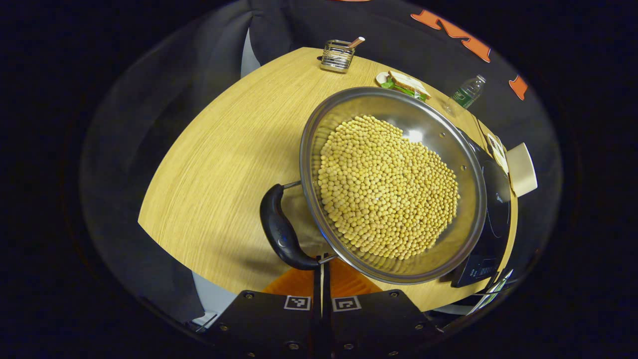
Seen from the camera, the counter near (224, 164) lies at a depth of 6.3 inches.
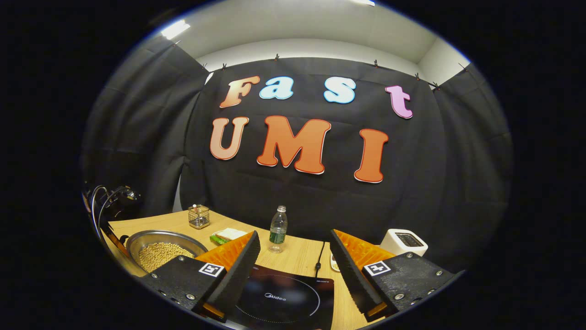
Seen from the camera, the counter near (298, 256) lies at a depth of 20.7 inches.
